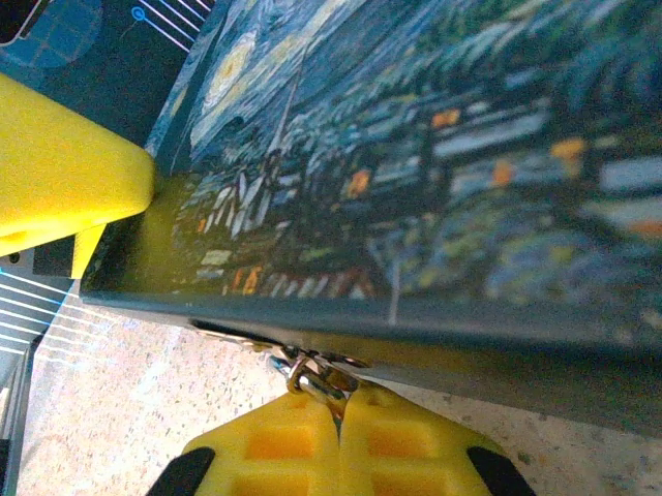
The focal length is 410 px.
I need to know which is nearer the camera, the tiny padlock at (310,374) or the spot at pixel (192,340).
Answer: It's the tiny padlock at (310,374).
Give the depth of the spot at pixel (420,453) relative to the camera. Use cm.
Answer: Close to 6.9 centimetres.
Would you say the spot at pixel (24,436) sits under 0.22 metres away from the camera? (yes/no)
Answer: No
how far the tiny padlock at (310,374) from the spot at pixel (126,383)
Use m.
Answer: The distance is about 0.234 metres.
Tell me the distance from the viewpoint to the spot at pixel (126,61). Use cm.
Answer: 59.4 centimetres from the camera.
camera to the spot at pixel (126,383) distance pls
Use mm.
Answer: 268 millimetres.
